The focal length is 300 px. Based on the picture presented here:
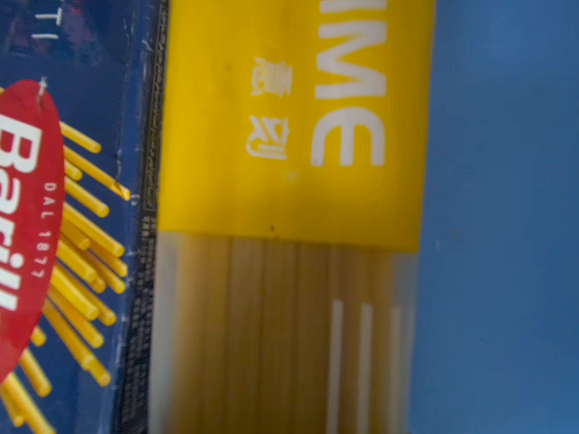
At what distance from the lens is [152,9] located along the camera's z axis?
9.5 centimetres

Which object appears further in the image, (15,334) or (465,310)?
(465,310)

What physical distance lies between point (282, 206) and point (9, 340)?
0.271ft

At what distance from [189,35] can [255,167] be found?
3.6 cm

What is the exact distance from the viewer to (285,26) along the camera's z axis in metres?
0.07

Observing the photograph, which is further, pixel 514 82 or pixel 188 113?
pixel 514 82

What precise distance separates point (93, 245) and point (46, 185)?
0.87 inches

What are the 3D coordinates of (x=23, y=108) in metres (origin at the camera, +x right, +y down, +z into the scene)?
(-0.082, -0.031, 0.085)

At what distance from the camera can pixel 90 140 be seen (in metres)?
0.09

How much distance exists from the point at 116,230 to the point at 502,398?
0.415ft

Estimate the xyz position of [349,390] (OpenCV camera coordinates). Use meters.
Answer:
(0.013, 0.035, 0.064)

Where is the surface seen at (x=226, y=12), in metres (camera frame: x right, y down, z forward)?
(-0.015, -0.047, 0.071)

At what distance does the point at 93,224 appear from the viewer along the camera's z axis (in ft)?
0.27

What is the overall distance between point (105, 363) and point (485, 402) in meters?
0.11

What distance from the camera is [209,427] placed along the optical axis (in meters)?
0.06

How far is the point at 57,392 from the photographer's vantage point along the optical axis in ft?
0.25

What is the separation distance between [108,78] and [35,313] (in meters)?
0.07

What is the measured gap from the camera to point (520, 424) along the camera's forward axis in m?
0.10

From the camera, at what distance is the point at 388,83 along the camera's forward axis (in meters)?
0.07

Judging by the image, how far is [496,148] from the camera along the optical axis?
98mm
